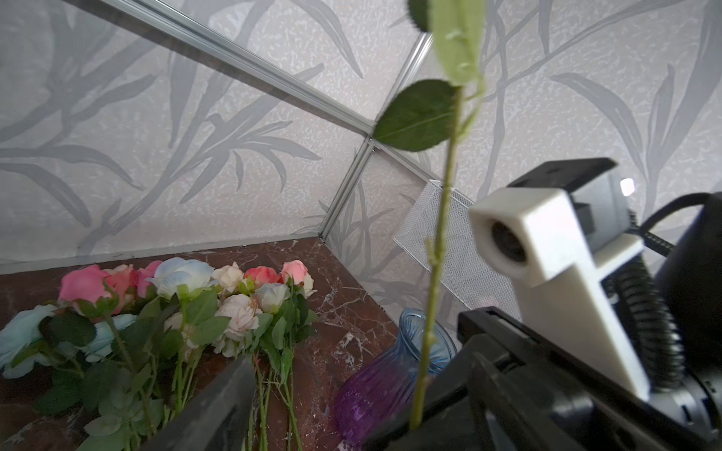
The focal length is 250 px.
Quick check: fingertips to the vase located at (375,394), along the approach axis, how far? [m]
0.180 meters.
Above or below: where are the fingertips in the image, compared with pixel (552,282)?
Below.
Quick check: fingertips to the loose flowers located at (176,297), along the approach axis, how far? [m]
0.234 meters.
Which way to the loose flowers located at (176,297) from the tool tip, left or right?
Left.
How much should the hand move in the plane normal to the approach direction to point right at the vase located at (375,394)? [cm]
2.7 centimeters to the right; 30.9 centimeters down.
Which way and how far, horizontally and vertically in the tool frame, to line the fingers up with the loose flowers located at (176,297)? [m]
0.271 meters to the left; 0.172 meters down.
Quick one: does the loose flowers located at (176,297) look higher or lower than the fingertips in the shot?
Higher.
